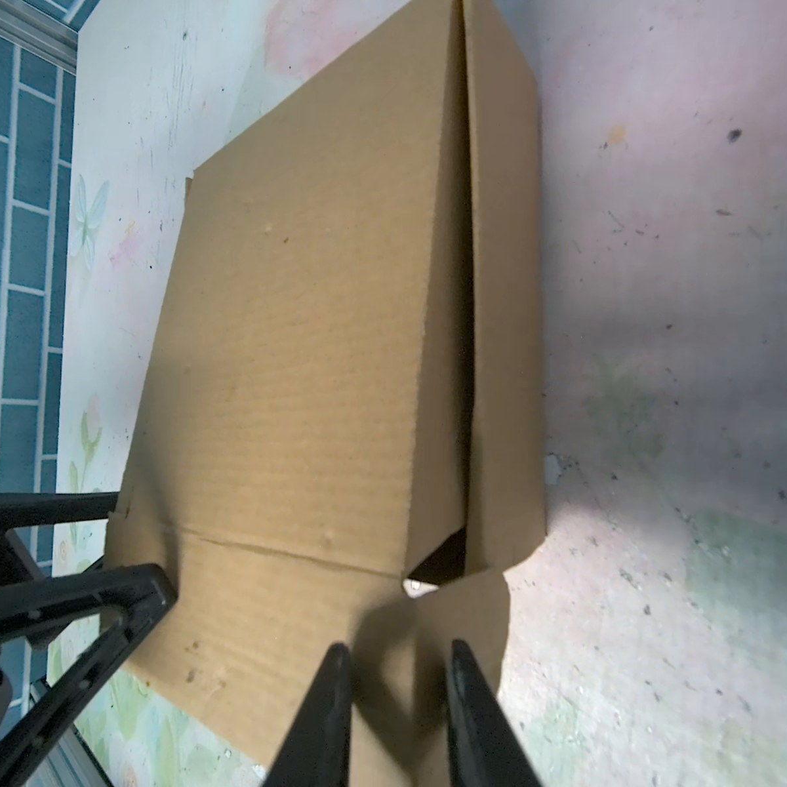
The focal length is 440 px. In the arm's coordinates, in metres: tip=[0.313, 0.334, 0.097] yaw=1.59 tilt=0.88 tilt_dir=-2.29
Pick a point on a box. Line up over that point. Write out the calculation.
Box: at (335, 463)
Where the gripper would land: (386, 666)
Error right in the image ≈ -0.018 m
Error up in the image ≈ 0.039 m
Image right, in the arm's axes = (cos(yaw), sin(yaw)) = (cos(1.59), sin(1.59)) = (-0.019, 1.000)
Image up, in the arm's axes = (-sin(yaw), cos(yaw)) = (-1.000, -0.019)
Move = error right * image right + error up * image up = -0.018 * (-0.019, 1.000) + 0.039 * (-1.000, -0.019) = (-0.039, -0.019) m
New position = tip + move = (0.313, 0.334) + (-0.039, -0.019) = (0.274, 0.315) m
Distance to move = sqrt((-0.039)^2 + (-0.019)^2) = 0.043 m
Lined up to begin with (within 0.02 m)? 0.043 >= 0.02, so no
